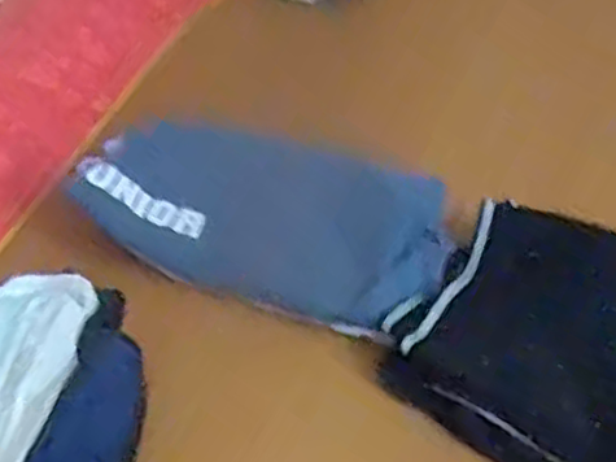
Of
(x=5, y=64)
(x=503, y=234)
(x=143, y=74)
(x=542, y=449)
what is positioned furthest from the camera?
(x=143, y=74)

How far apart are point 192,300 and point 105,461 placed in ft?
0.699

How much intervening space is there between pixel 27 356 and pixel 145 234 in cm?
18.1

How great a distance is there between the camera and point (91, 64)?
109.7cm

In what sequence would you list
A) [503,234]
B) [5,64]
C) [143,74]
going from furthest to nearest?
[143,74] → [5,64] → [503,234]

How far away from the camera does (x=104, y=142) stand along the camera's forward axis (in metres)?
1.071

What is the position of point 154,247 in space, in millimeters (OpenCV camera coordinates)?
(-168, 18, 953)

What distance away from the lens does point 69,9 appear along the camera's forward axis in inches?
43.41

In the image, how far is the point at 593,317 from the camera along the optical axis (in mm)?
837

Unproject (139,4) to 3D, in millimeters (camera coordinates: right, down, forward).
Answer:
(-224, -302, 1157)

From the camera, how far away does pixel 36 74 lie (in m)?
1.045

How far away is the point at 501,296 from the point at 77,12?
645 mm

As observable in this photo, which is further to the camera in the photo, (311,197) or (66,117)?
(66,117)

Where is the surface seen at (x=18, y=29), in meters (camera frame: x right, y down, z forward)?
(-0.351, -0.245, 1.062)

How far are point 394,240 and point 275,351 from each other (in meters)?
0.171

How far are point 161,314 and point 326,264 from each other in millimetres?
192

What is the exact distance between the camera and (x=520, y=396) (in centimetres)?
82.3

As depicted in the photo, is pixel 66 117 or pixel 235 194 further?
pixel 66 117

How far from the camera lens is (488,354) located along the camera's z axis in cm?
84.3

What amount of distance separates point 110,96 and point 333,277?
1.332 ft

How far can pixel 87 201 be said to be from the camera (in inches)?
36.37

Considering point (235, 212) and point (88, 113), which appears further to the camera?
point (88, 113)

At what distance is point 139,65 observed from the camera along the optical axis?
3.728 ft
